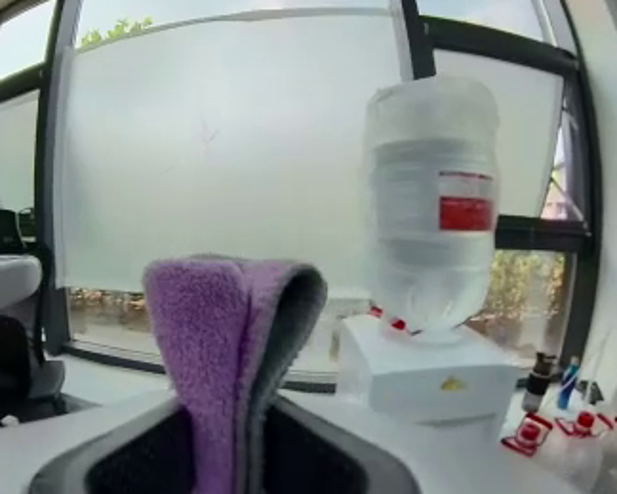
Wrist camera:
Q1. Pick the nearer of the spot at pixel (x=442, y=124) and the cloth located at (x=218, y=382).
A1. The cloth located at (x=218, y=382).

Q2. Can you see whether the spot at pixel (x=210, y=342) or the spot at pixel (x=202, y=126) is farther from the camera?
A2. The spot at pixel (x=202, y=126).

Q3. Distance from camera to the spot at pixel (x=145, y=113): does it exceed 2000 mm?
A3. No.

